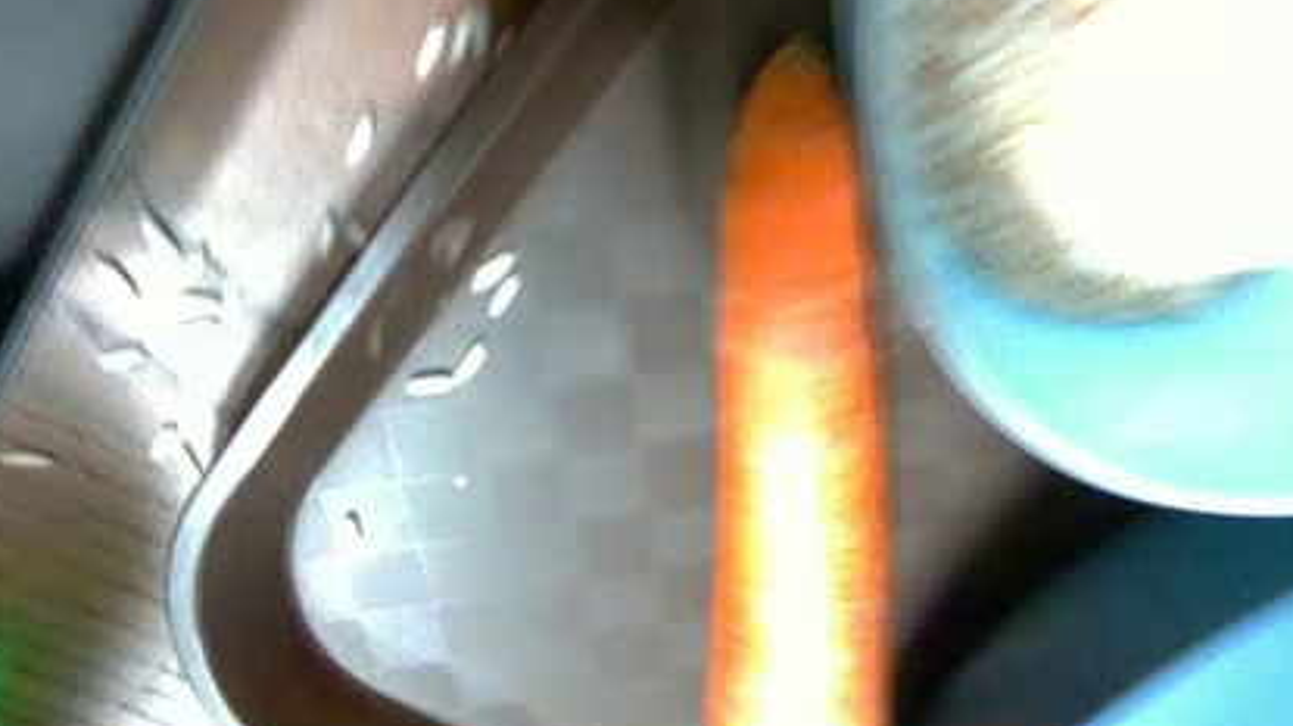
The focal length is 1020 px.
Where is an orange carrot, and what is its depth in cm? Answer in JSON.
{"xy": [796, 721], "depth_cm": 15.0}
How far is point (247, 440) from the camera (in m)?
0.138
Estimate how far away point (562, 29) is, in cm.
12.5
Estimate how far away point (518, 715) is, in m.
0.184
